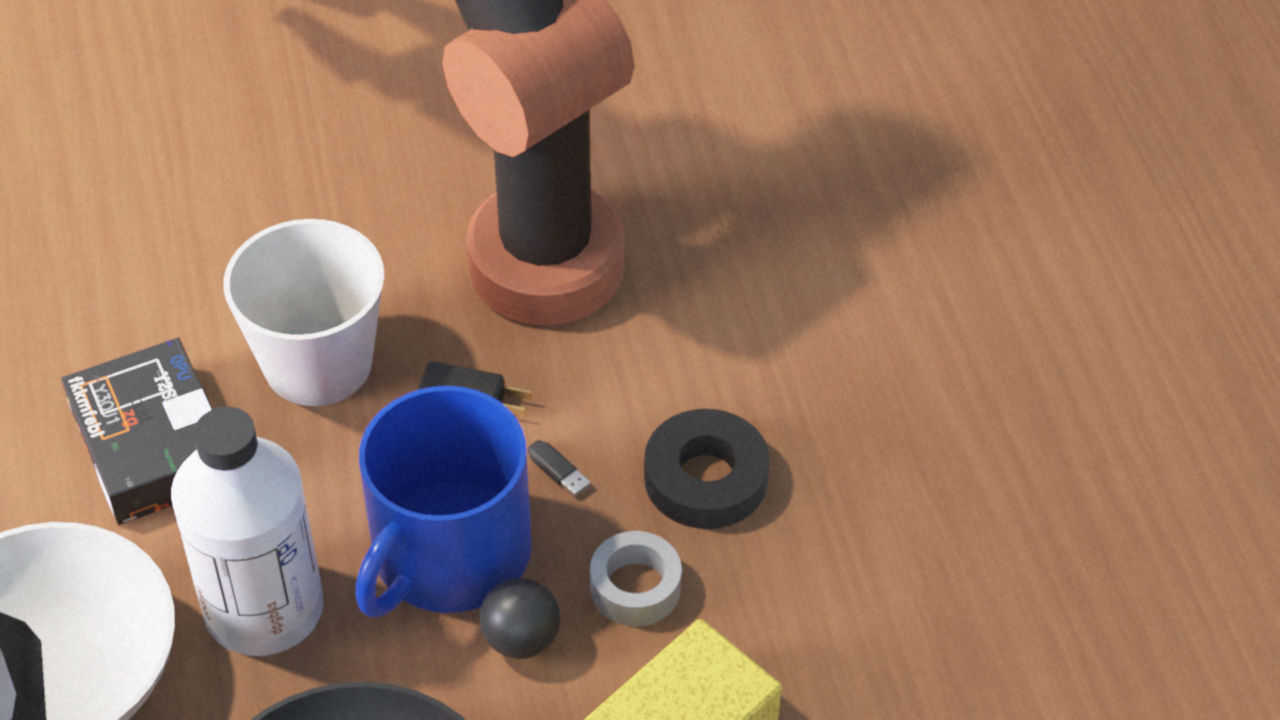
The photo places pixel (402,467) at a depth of 4 feet.
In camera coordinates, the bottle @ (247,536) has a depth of 4 feet.
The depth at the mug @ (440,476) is 4 feet.
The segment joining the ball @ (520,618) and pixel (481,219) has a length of 1 foot.
